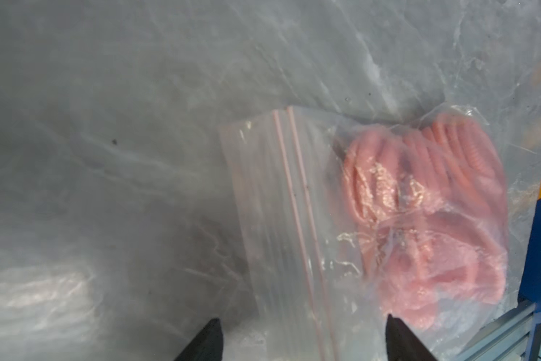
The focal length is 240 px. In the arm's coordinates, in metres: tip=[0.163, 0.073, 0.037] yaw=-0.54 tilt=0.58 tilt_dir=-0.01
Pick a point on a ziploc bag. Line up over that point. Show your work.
Ziploc bag: pixel (374, 209)
Spot straight below the gripper: (276, 291)
Error right in the image ~ 0.030 m
Error up in the image ~ 0.043 m
Image right, in the arm's axes = (cos(yaw), sin(yaw)) = (cos(-0.54), sin(-0.54)) = (0.858, -0.514)
Image up, in the arm's axes = (-sin(yaw), cos(yaw)) = (0.514, 0.858)
Move = error right * image right + error up * image up = 0.030 * (0.858, -0.514) + 0.043 * (0.514, 0.858) = (0.048, 0.021) m
New position = tip + move = (0.163, 0.073) + (0.048, 0.021) = (0.211, 0.094) m
Length of the move = sqrt(0.048**2 + 0.021**2) = 0.052 m
Lined up already (within 0.02 m)? 0.052 >= 0.02, so no
